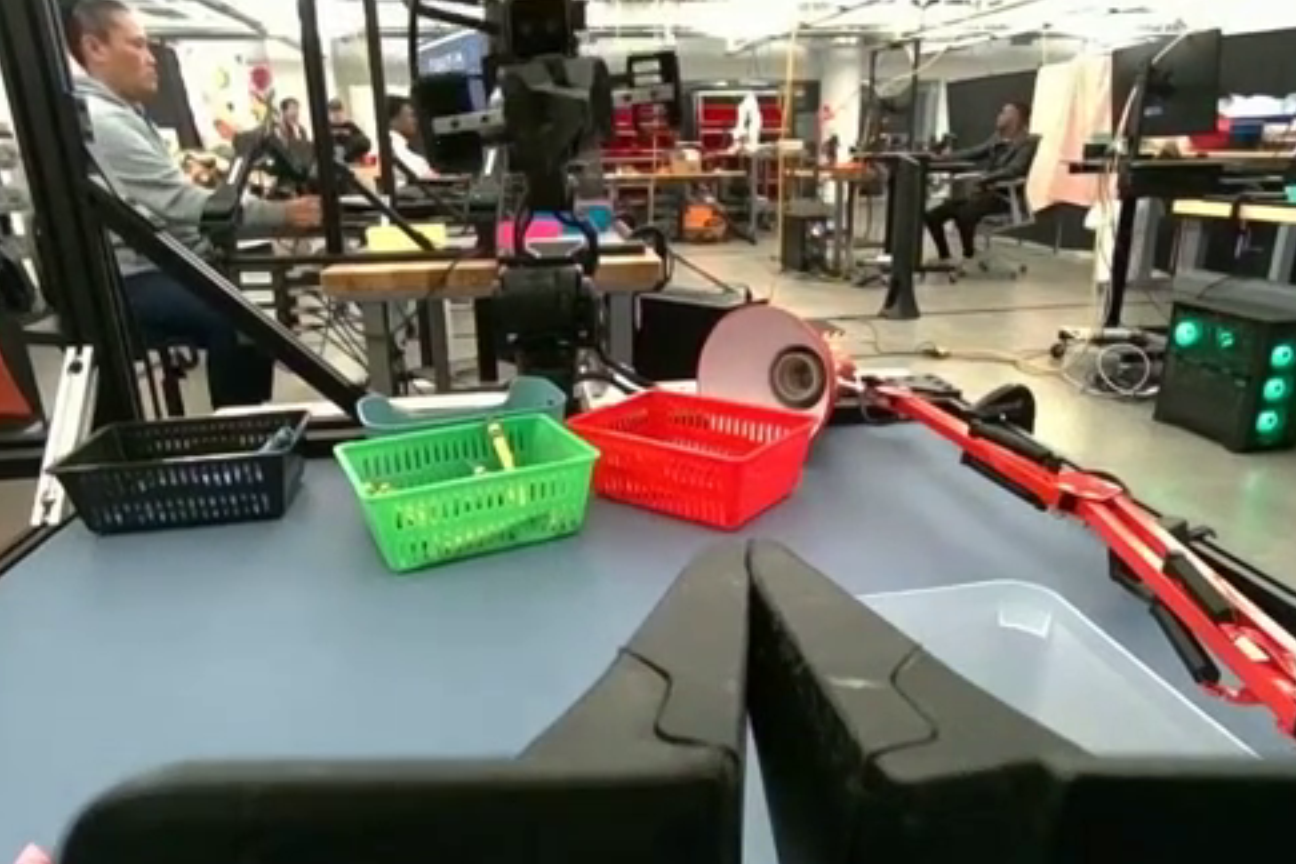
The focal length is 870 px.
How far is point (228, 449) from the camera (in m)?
0.691
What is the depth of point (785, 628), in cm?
8.1
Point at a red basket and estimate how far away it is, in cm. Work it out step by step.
Pixel: (668, 468)
Edge pixels: (587, 442), (798, 476)
Apparent span = √((798 − 587)² + (476 − 442)²) = 214 px
Physical span ≈ 14.8 cm
Depth = focal length × physical span ÷ apparent span = 870 × 14.8 ÷ 214 = 60.2 cm
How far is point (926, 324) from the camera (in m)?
4.636
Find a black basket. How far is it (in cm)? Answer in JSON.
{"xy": [158, 476], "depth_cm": 58.0}
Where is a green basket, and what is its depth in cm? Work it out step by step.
Pixel: (449, 513)
Edge pixels: (364, 509), (592, 467)
Apparent span = √((592 − 364)² + (509 − 467)²) = 232 px
Physical span ≈ 14.0 cm
Depth = focal length × physical span ÷ apparent span = 870 × 14.0 ÷ 232 = 52.5 cm
